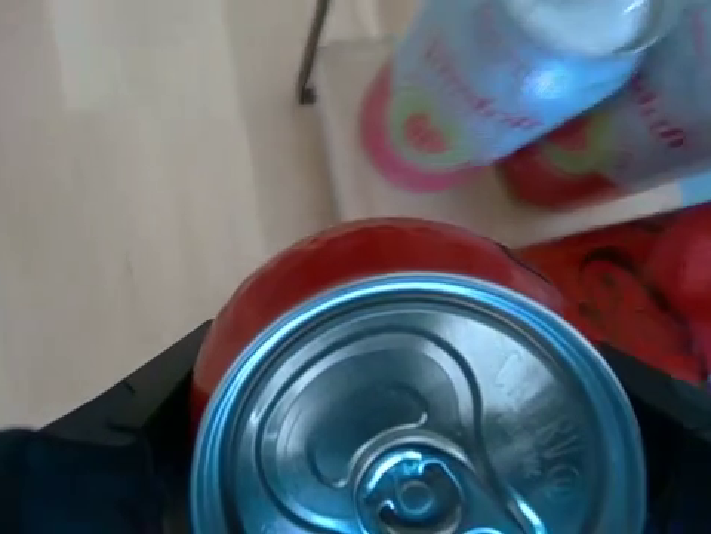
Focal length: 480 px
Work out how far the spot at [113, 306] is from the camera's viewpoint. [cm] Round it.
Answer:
About 24 centimetres.
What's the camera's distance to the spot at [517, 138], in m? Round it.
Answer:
About 0.17 metres.
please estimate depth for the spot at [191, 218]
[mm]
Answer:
About 259 millimetres.
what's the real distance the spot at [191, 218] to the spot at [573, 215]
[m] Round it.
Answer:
About 0.21 metres.
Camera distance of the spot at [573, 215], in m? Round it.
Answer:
About 0.27 metres.
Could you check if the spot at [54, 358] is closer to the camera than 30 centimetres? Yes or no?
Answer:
Yes.
